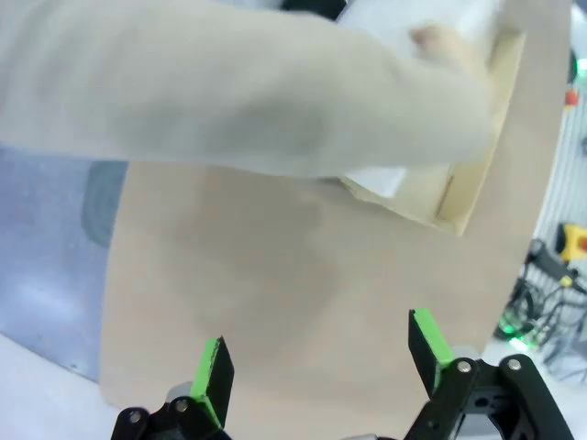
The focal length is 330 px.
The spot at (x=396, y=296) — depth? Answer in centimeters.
44.4
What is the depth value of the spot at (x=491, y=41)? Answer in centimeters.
38.6
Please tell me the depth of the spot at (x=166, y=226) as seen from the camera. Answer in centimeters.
39.4
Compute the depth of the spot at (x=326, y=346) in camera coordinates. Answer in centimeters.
44.7
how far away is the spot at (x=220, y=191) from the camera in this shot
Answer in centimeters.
39.3
